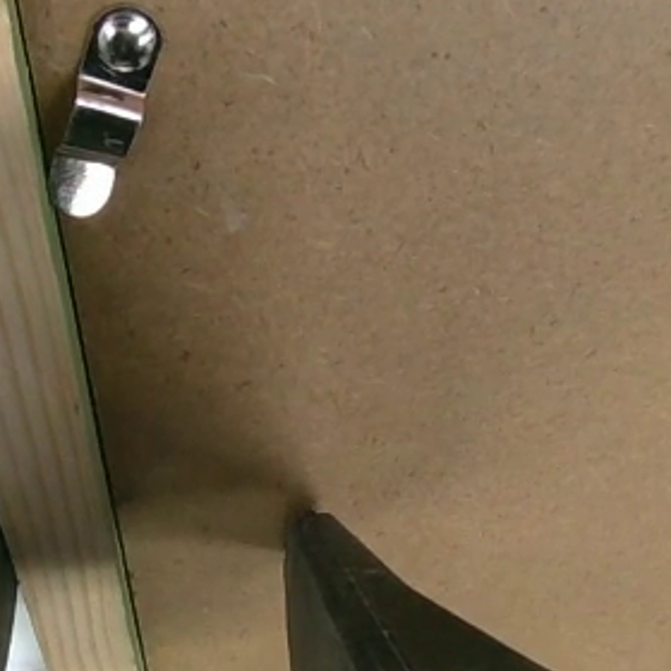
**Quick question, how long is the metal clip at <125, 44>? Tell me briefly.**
In real life, the metal clip at <125, 44> is about 2.6 centimeters long.

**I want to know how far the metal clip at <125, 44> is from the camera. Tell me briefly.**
The metal clip at <125, 44> lies at roughly 10.5 centimeters from the camera.

